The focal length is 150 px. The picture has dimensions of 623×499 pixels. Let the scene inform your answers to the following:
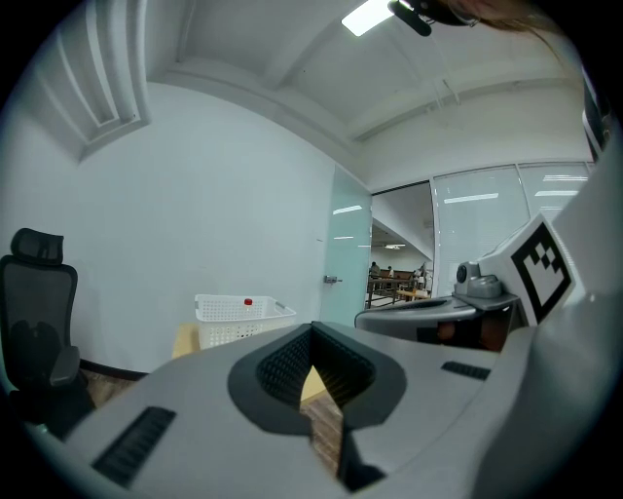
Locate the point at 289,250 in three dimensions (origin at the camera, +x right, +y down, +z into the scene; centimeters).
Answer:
(-19.8, 0.7, 134.4)

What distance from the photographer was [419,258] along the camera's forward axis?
4.53 metres

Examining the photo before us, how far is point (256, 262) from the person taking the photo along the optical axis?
1.15 metres

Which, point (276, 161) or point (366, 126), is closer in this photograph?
point (276, 161)

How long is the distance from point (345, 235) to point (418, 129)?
2.11 metres

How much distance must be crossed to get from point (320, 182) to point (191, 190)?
1.27 metres

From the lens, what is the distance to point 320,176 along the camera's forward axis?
158.9cm

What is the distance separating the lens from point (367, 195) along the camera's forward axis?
6.823 feet

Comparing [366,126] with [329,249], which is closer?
[329,249]

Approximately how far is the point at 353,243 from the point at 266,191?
1.21 m

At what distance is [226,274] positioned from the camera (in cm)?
100.1

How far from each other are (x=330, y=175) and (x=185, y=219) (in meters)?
1.57

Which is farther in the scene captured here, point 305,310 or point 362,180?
point 362,180

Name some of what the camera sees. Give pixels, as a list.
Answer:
- basket (243, 317)

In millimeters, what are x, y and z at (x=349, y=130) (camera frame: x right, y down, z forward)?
(652, -2016, 2021)

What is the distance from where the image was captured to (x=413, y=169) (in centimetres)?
167.3

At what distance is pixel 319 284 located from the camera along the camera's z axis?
1.58 meters

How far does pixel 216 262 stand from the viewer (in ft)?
3.14
